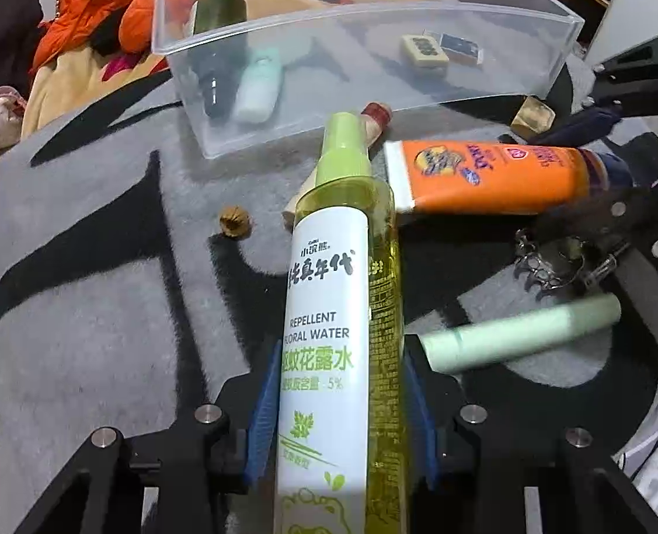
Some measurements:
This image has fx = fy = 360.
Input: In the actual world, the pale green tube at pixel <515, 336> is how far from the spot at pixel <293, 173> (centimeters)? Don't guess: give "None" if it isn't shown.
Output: 12.5 cm
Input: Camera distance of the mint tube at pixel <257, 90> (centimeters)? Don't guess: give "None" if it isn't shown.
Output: 14.8 cm
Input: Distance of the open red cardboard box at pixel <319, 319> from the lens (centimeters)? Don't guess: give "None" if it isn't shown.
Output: None
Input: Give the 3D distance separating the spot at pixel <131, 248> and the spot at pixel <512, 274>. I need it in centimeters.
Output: 17.7 cm
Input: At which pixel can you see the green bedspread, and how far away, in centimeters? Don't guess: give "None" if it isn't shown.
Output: None
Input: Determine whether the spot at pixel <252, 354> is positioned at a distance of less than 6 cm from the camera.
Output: Nope
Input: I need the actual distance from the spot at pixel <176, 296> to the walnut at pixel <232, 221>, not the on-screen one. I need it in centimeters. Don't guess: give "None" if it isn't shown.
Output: 4.0 cm
